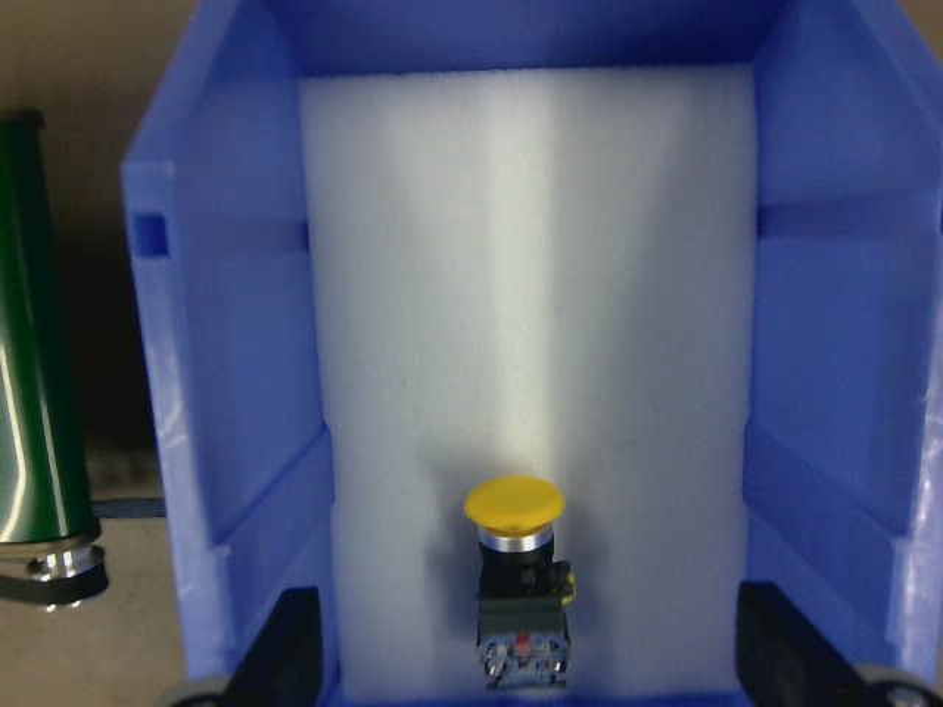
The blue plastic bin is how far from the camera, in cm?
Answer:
20.5
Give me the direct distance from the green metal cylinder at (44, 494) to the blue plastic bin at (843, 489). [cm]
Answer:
27.2
